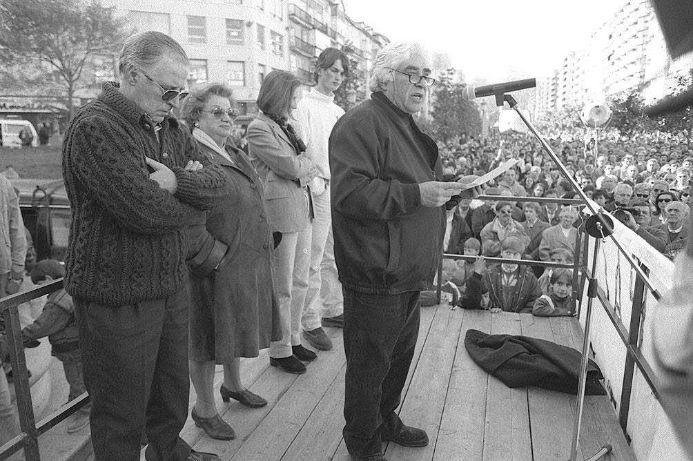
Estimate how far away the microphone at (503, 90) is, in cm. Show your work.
Opposite edges: (461, 94), (536, 85)
True span across the line of sight ≈ 31.1 cm
Span in the image = √((536 - 461)² + (94 - 85)²) = 76 px
Focal length ≈ 540 px
Depth = focal length · true span / span in the image = 540 · 31.1 / 76 = 221.0 cm
